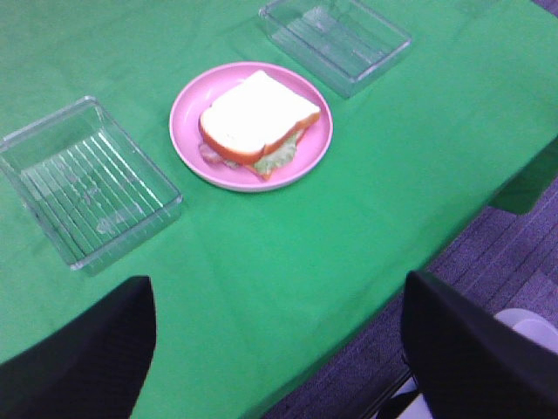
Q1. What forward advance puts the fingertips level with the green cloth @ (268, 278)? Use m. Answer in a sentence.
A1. In the pointing direction, the distance still to close between the jaws and the green cloth @ (268, 278) is 0.314 metres.

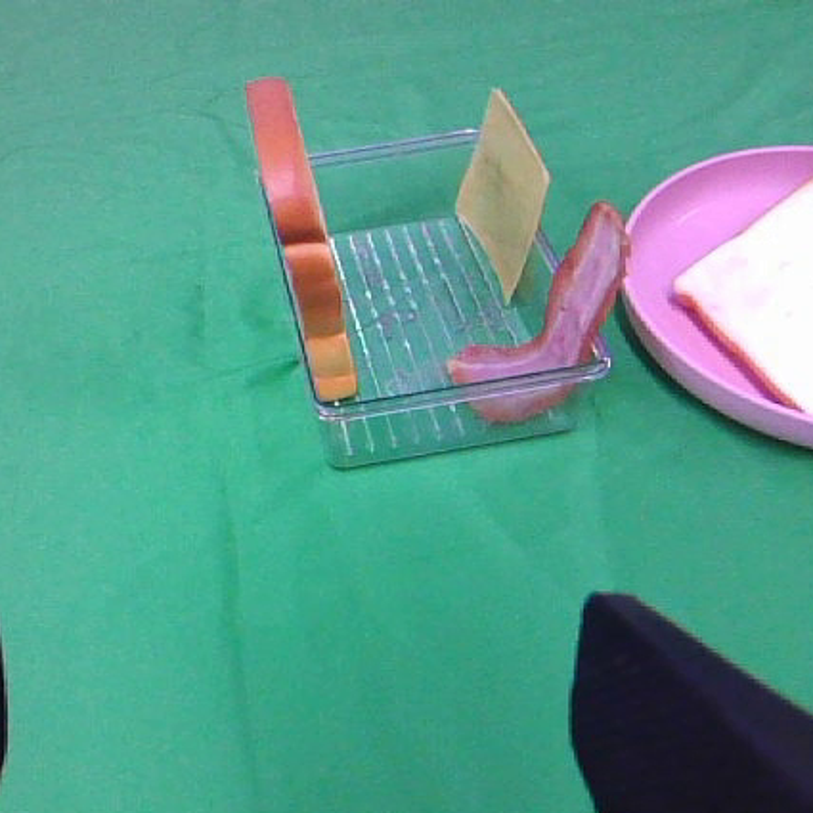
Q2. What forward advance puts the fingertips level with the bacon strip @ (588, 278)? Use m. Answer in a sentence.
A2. In the pointing direction, the distance still to close between the jaws and the bacon strip @ (588, 278) is 0.317 metres.

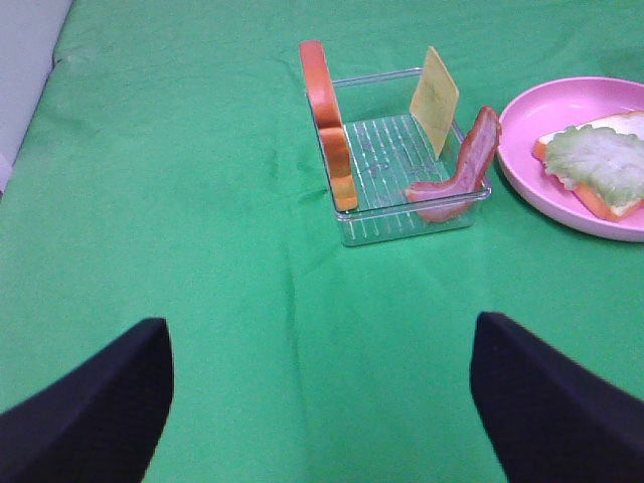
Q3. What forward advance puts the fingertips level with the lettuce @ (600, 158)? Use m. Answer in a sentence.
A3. In the pointing direction, the distance still to close between the jaws and the lettuce @ (600, 158) is 0.322 metres.

